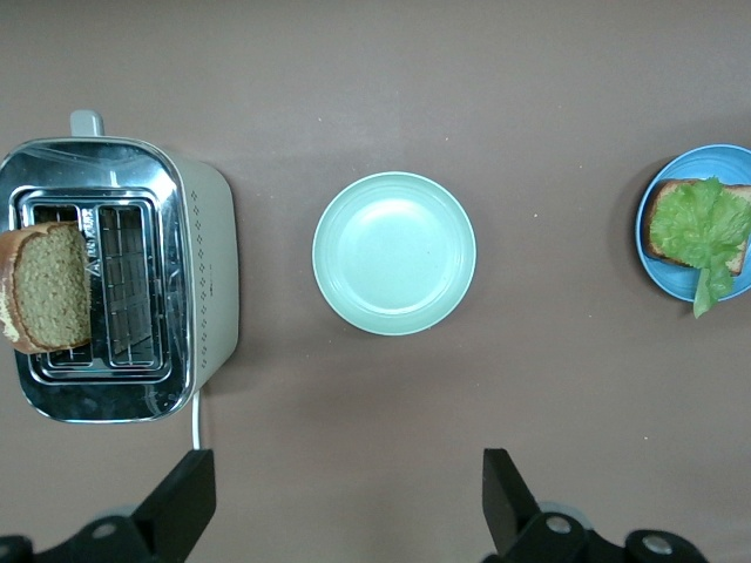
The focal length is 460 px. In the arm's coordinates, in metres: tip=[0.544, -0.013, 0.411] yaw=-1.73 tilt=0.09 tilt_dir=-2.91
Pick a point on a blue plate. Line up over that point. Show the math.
Blue plate: at (394, 252)
Spot straight below the gripper: (359, 280)
Gap right in the picture ~ 0.045 m
Gap up in the picture ~ 0.034 m
Picture right, in the arm's axes = (cos(yaw), sin(yaw)) = (cos(-1.73), sin(-1.73)) = (-0.159, -0.987)
Picture up, in the arm's axes = (-sin(yaw), cos(yaw)) = (0.987, -0.159)
Move = gap right * picture right + gap up * picture up = 0.045 * (-0.159, -0.987) + 0.034 * (0.987, -0.159) = (0.026, -0.050) m
New position = tip + move = (0.544, -0.013) + (0.026, -0.050) = (0.570, -0.063) m
Length of the move = sqrt(0.026**2 + (-0.050)**2) = 0.056 m
Already lined up (within 0.02 m)? 0.056 >= 0.02, so no
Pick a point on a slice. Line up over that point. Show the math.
Slice: at (45, 302)
Spot straight below the gripper: (359, 280)
Gap right in the picture ~ -0.249 m
Gap up in the picture ~ 0.022 m, after correcting for the viewing angle (in raw pixels, the point is below the landing spot)
Picture right, in the arm's axes = (cos(yaw), sin(yaw)) = (cos(-1.73), sin(-1.73)) = (-0.159, -0.987)
Picture up, in the arm's axes = (-sin(yaw), cos(yaw)) = (0.987, -0.159)
Move = gap right * picture right + gap up * picture up = -0.249 * (-0.159, -0.987) + 0.022 * (0.987, -0.159) = (0.061, 0.242) m
New position = tip + move = (0.544, -0.013) + (0.061, 0.242) = (0.605, 0.229) m
Length of the move = sqrt(0.061**2 + 0.242**2) = 0.250 m
Already lined up (within 0.02 m)? 0.250 >= 0.02, so no
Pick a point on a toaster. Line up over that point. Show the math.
Toaster: at (153, 211)
Spot straight below the gripper: (359, 280)
Gap right in the picture ~ -0.170 m
Gap up in the picture ~ 0.091 m
Picture right, in the arm's axes = (cos(yaw), sin(yaw)) = (cos(-1.73), sin(-1.73)) = (-0.159, -0.987)
Picture up, in the arm's axes = (-sin(yaw), cos(yaw)) = (0.987, -0.159)
Move = gap right * picture right + gap up * picture up = -0.170 * (-0.159, -0.987) + 0.091 * (0.987, -0.159) = (0.117, 0.153) m
New position = tip + move = (0.544, -0.013) + (0.117, 0.153) = (0.661, 0.140) m
Length of the move = sqrt(0.117**2 + 0.153**2) = 0.193 m
Already lined up (within 0.02 m)? 0.193 >= 0.02, so no
